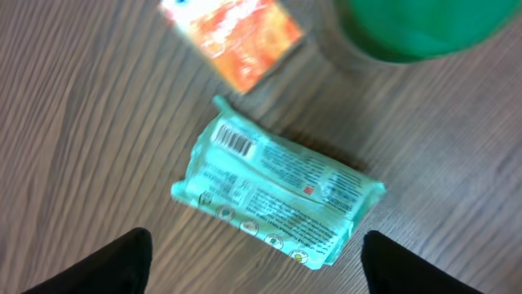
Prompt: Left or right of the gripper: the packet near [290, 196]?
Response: Right.

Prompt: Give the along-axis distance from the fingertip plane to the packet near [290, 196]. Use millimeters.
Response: Around 72 mm.

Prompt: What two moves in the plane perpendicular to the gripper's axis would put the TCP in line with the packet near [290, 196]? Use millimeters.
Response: Right 21 mm / down 31 mm.

